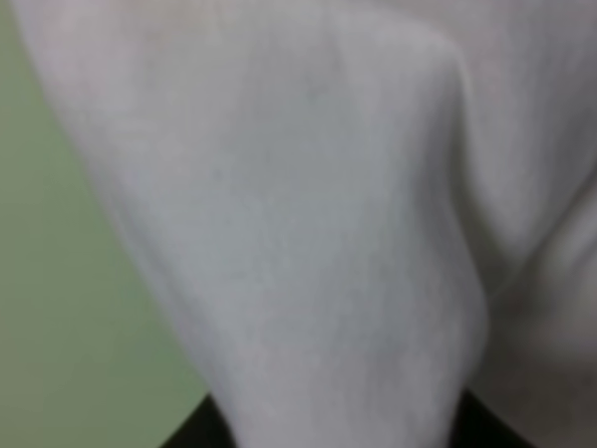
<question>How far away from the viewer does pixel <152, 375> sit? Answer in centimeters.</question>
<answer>roughly 23.2 cm</answer>
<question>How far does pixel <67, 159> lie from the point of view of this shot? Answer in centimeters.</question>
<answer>roughly 22.4 cm</answer>
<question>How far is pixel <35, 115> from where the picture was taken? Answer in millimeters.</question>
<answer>roughly 223 mm</answer>
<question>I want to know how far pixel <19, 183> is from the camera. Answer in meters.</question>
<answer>roughly 0.229 m</answer>
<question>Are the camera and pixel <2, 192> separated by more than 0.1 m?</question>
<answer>yes</answer>
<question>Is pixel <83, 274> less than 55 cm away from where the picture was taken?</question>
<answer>yes</answer>
